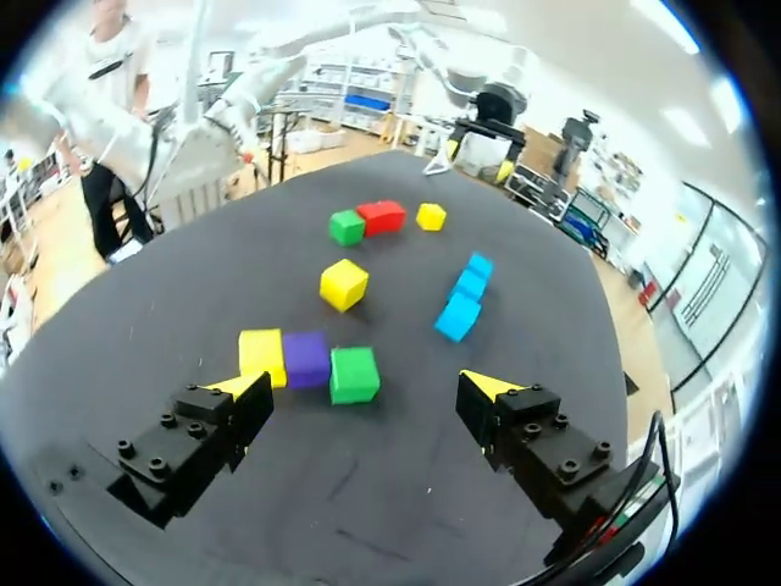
Question: Seen from the camera, does reaching the blue cube at 459,316 from its right put the hand between the purple cube at 308,359 and the blue cube at 459,316?
A: yes
B: no
Answer: B

Question: Facing the camera, which way do I nudge the purple cube at 308,359 so it gets nearer the blue cube at 459,316, my left or right?
A: left
B: right
Answer: A

